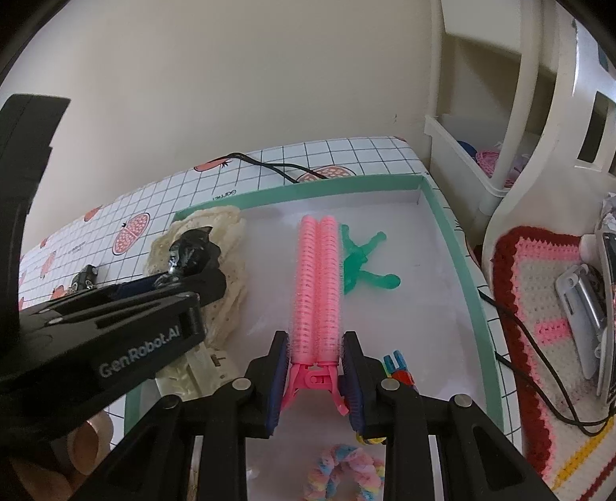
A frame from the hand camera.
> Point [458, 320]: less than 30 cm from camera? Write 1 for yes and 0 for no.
1
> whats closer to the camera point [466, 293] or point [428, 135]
Point [466, 293].
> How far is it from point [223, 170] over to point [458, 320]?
31.3 cm.
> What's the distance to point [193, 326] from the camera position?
10.0 cm.
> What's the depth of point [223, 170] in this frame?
30.3 cm.
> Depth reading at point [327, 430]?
11.2 cm.
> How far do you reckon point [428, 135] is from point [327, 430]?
44.2 cm.
